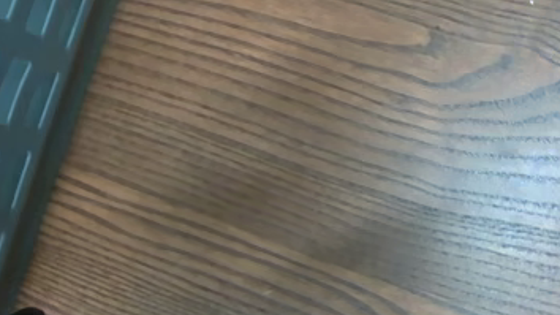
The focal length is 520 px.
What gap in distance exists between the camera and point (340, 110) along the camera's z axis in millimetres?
251

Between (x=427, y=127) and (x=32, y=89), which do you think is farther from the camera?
(x=427, y=127)

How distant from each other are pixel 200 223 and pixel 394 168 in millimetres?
100

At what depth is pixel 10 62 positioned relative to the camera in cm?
19.3

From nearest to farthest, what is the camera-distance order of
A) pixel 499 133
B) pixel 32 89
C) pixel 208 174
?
pixel 32 89 < pixel 499 133 < pixel 208 174

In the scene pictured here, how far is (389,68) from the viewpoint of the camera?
0.248 meters

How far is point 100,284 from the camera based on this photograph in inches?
10.50

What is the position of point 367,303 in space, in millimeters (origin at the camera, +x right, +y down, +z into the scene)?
(42, 70, 244)

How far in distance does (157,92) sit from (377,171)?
11.8cm

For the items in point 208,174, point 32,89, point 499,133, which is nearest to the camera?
point 32,89

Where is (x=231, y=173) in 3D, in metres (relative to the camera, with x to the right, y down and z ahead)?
(-0.023, 0.008, 0.258)

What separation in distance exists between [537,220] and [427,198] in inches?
2.03

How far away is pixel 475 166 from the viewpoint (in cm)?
23.8

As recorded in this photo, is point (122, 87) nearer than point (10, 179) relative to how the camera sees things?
No

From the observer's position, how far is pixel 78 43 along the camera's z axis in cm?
23.9

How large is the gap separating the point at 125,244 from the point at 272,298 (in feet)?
0.261

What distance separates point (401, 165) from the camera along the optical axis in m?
0.244

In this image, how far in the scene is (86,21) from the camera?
23.7cm

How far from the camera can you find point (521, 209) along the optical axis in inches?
9.21

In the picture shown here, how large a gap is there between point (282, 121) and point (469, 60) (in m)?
0.095

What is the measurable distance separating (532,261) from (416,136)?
79 millimetres

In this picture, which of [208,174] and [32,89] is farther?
[208,174]

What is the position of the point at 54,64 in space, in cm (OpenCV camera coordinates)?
(-9.5, -4.0, 22.4)
